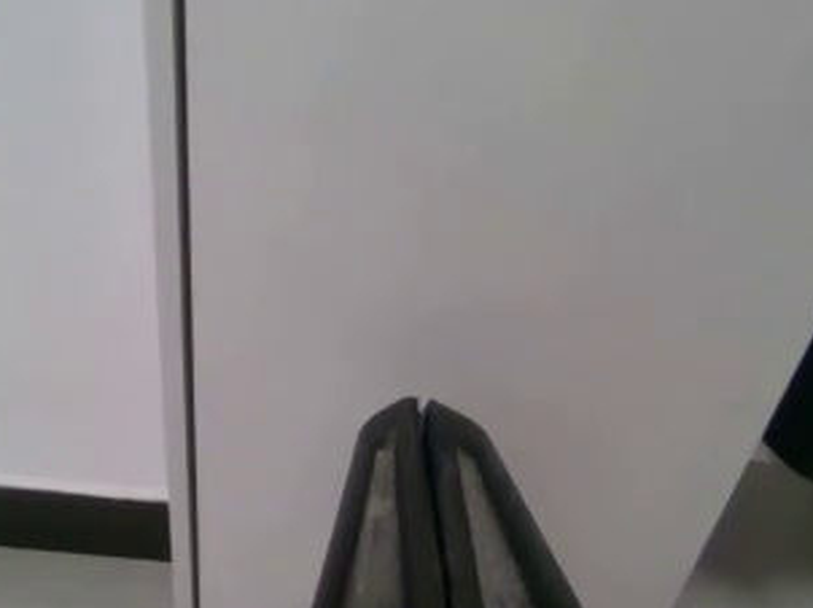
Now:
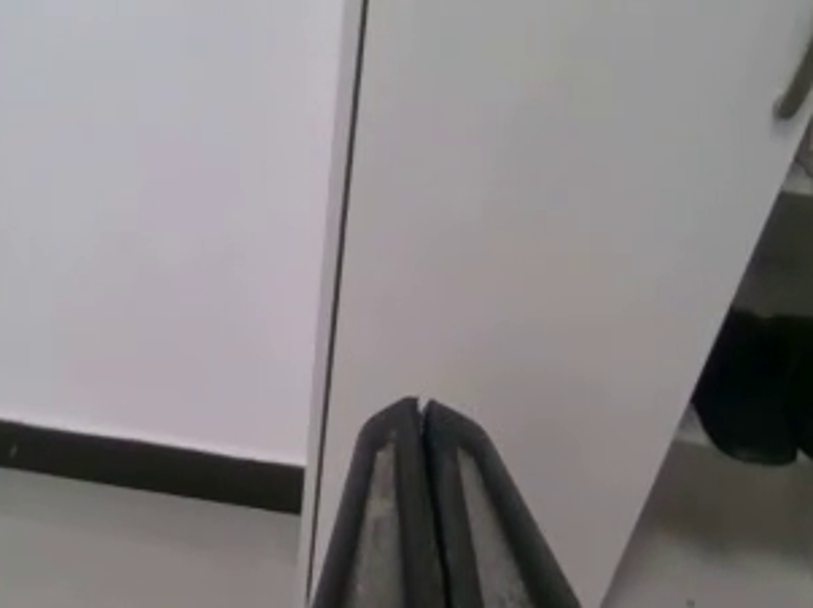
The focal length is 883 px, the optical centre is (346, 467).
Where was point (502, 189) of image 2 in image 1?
[456, 32]
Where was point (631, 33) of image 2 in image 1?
out of view
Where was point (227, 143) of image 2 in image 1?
[32, 52]
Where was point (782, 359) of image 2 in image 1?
out of view
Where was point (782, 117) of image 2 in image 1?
out of view
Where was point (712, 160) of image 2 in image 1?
out of view
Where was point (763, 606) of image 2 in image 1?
out of view
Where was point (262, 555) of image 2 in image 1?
out of view
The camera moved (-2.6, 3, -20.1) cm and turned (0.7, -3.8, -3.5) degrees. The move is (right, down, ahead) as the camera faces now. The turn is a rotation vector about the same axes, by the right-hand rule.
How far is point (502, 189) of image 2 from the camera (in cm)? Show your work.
Same point in image 1: (456, 32)
Lens distortion: small
Without the rotation = (456, 32) rotated by (-0.7, 3.8, 3.5) degrees = (542, 50)
Parallax in y = 50 - 189 = -139 px
Pixels from centre = 50 - 467 = -417 px
Depth = (focal length * move down - pixels from centre * move ahead) / parallax = (883 * 3 - (-417) * (-20.1)) / (-139) = (2649 - 8381.7) / (-139) = -5732.7 / (-139) = 41.2 cm
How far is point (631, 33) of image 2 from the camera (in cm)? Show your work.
Same point in image 1: out of view, so can't triangulate
Depth by eye ≈ 36.7 cm
